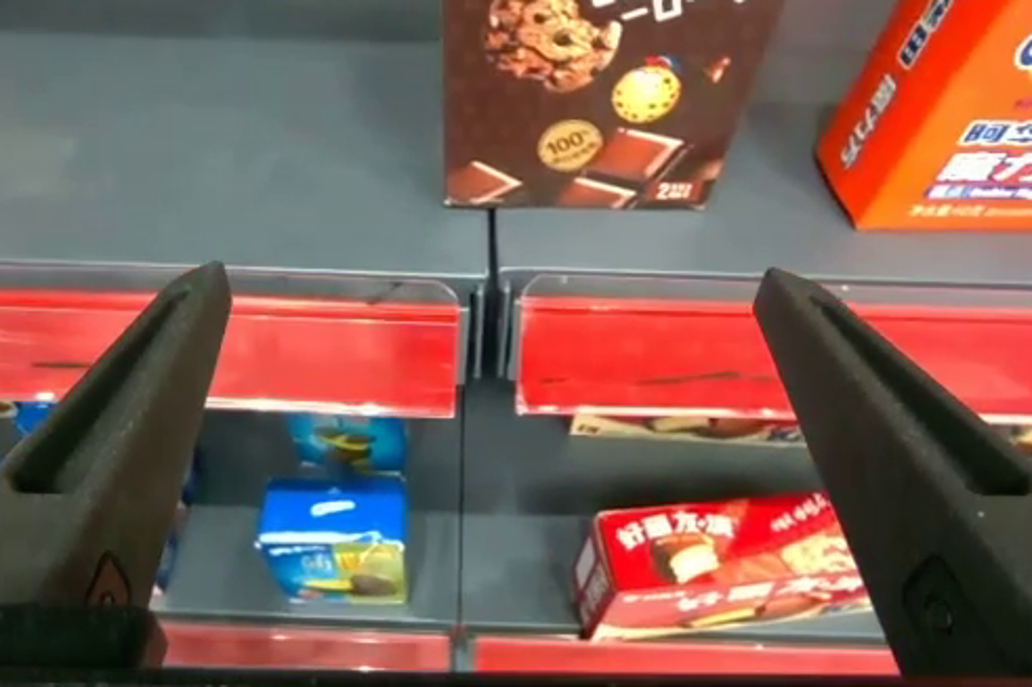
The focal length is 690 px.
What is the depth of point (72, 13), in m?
0.321
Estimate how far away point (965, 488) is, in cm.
7.7
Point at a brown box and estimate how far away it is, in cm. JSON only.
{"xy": [608, 24], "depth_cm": 18.4}
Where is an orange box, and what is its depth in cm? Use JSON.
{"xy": [972, 141], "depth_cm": 20.1}
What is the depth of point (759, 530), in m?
0.470
